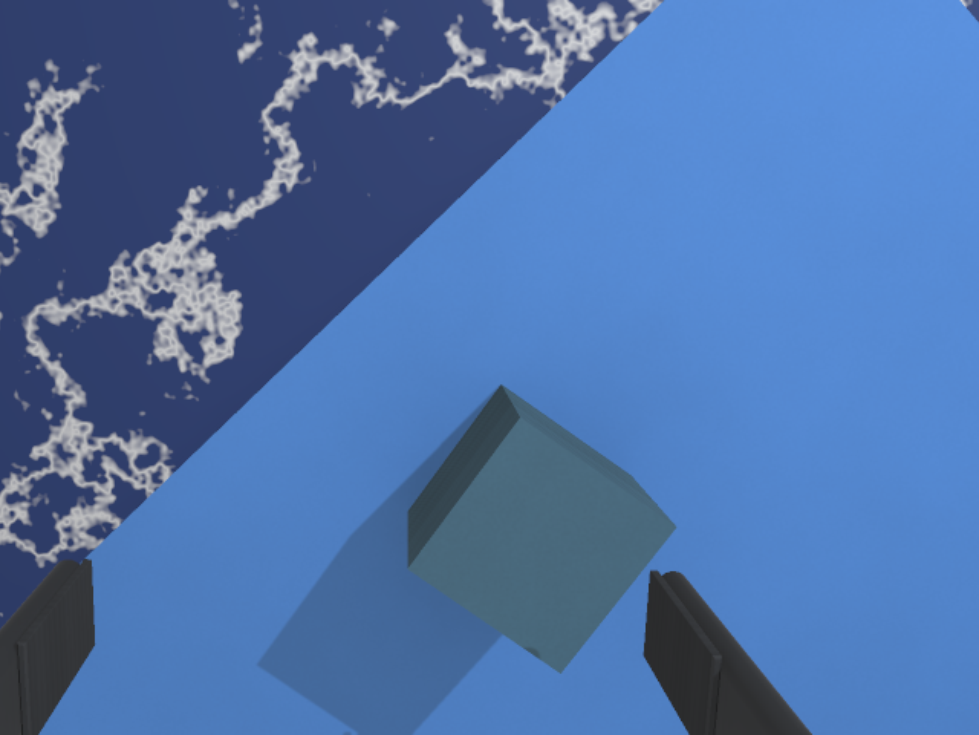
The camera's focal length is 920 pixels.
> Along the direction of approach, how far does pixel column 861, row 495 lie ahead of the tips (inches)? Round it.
Pixel column 861, row 495: 2 in.
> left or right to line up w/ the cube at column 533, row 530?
Should be right.
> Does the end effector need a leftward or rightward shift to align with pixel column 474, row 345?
Right, as far as I can tell.
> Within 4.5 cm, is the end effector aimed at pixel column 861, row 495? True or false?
false
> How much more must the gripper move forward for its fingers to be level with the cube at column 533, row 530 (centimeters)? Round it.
2 cm in the pointing direction.
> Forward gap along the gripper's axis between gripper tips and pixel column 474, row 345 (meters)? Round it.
About 0.06 m along the axis.
